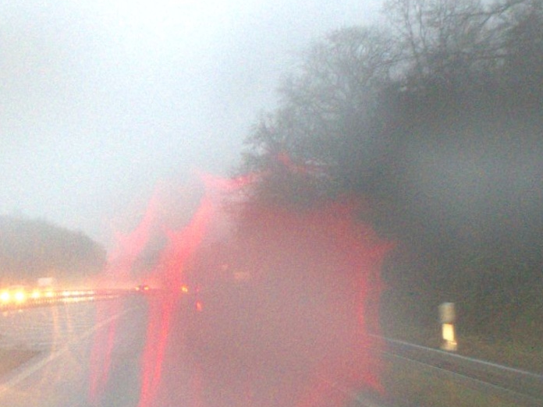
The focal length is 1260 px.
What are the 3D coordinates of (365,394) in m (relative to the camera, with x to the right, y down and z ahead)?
(1.32, 2.58, 17.76)

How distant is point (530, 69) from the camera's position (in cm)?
3818

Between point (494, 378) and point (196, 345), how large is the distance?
499 inches

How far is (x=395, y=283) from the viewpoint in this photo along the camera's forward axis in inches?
598

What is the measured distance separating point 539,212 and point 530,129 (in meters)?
2.37

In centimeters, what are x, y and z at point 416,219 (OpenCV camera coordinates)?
(172, 19, 1511)

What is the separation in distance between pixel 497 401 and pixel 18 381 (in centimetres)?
812

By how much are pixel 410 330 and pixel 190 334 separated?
482 inches

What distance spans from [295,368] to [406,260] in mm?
12036

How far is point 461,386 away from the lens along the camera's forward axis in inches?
591

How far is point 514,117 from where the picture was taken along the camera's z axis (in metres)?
37.9

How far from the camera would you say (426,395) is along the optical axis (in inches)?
649

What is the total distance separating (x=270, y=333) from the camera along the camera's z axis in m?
27.0

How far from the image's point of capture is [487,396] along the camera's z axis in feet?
49.2

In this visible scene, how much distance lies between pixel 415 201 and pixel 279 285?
39.3ft

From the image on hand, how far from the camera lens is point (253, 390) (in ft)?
87.9

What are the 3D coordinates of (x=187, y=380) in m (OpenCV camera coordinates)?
(-1.79, 3.62, 26.82)

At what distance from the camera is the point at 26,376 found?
20465 millimetres
